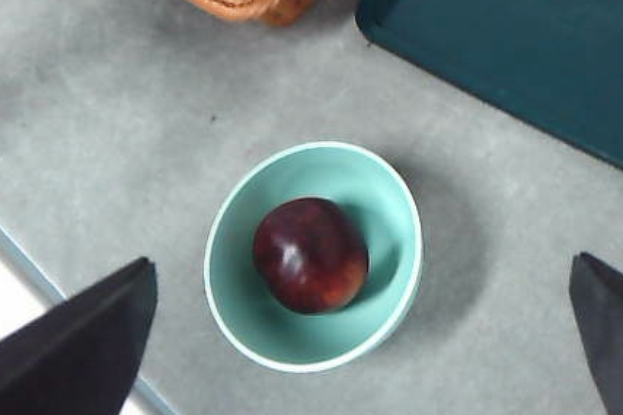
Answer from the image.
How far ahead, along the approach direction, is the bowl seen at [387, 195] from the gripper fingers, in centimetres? 22.9 centimetres
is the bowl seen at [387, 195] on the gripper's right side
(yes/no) Yes
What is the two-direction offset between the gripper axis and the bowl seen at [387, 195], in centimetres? 1.3 centimetres right, 10.4 centimetres down
